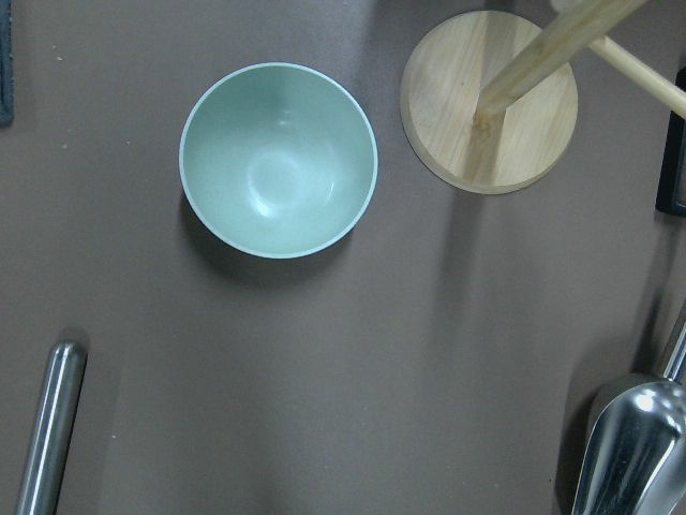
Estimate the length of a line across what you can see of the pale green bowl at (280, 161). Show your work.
Physical size: about 13.3 cm
Edge pixels: (179, 160), (376, 160)
Size in the image = 376 - 179 = 197 px
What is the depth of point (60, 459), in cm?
35.4
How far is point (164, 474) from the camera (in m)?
0.374
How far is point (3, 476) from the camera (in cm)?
36.3
